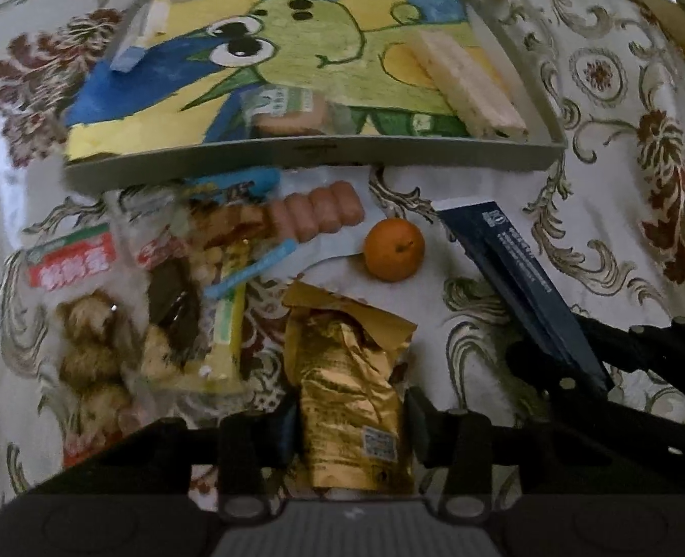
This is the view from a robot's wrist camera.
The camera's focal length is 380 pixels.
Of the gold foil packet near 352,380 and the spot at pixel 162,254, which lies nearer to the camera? the gold foil packet near 352,380
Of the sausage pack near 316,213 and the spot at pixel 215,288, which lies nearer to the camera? the spot at pixel 215,288
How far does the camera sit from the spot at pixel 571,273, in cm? 21.6 centimetres
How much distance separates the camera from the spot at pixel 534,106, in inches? 10.1 inches
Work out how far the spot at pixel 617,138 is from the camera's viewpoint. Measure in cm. 26.1 centimetres
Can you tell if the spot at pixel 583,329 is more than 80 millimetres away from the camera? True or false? true
